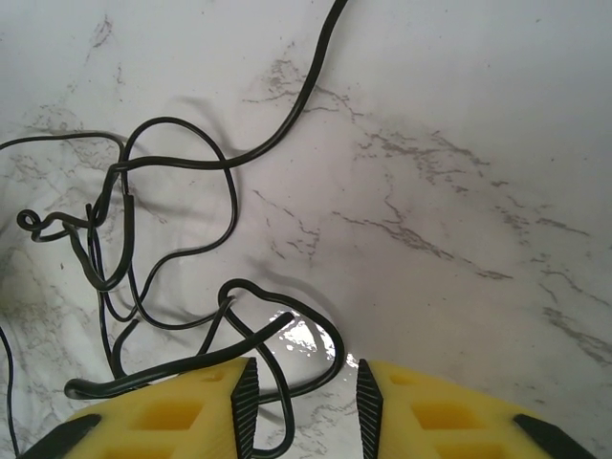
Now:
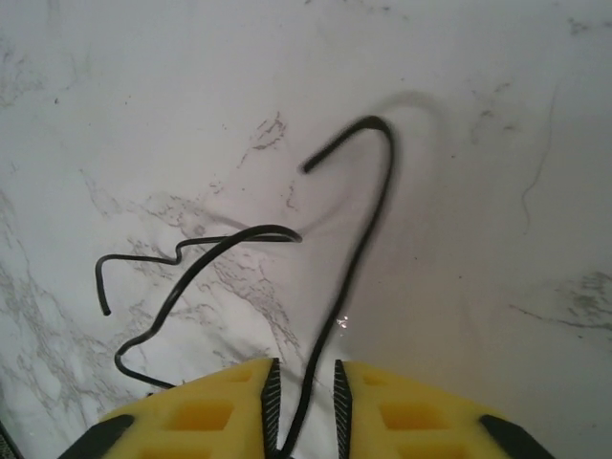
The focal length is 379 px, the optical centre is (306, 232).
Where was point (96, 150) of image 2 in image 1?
out of view
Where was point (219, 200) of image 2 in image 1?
[74, 96]
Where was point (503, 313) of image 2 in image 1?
[240, 106]
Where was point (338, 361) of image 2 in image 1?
on the gripper
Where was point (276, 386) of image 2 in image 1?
on the gripper
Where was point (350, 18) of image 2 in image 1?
out of view
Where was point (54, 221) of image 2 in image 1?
out of view
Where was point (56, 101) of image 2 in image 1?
out of view
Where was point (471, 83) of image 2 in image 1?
out of view
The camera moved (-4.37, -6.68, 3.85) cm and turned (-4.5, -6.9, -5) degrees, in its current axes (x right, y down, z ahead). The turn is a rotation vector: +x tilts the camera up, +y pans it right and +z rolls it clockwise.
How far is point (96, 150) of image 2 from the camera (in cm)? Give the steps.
Same point in image 1: out of view, so can't triangulate
Depth by eye ≈ 16.5 cm
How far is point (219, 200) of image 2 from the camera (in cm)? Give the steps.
Same point in image 1: (74, 96)
Lens distortion: small
Without the rotation = (74, 96) rotated by (4.5, 6.9, 5) degrees = (140, 54)
Disparity in y = 54 - 200 = -146 px
Pixels from centre = 54 - 232 = -178 px
Depth = (focal length · move down - pixels from centre · move ahead) / disparity = (379 · (-6.68) - (-178) · 3.85) / (-146) = (-2531.72 - (-685.3)) / (-146) = -1846.42 / (-146) = 12.6 cm
